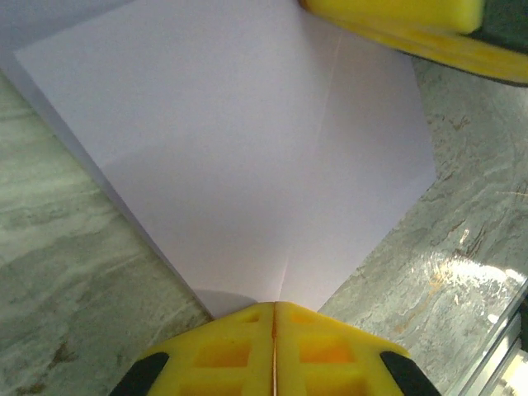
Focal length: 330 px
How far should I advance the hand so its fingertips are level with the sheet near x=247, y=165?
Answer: 0.7 centimeters
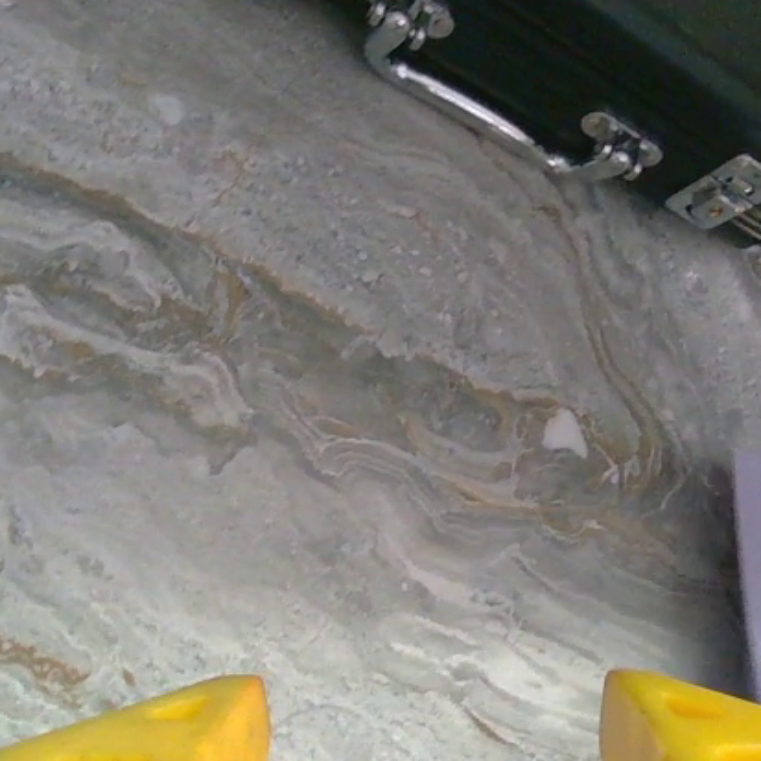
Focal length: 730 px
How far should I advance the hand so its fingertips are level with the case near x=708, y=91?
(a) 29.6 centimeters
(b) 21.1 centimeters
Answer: (b) 21.1 centimeters
